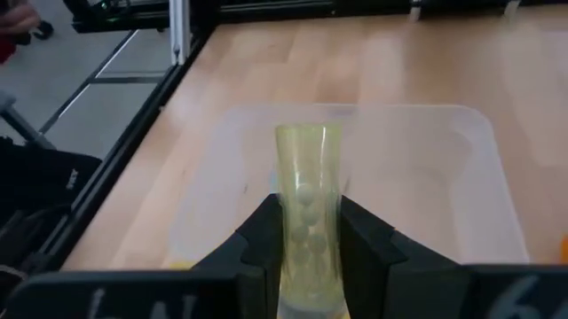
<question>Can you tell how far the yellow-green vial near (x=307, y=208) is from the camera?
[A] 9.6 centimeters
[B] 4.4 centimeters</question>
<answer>A</answer>
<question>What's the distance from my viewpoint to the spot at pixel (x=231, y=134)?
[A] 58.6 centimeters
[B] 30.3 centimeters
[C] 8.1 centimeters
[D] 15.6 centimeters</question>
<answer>B</answer>
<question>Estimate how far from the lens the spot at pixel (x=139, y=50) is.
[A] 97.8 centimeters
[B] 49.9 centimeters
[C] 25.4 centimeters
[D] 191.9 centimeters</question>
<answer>D</answer>
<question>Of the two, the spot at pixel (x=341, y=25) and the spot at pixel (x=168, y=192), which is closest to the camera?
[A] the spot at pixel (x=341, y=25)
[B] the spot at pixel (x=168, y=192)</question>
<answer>B</answer>
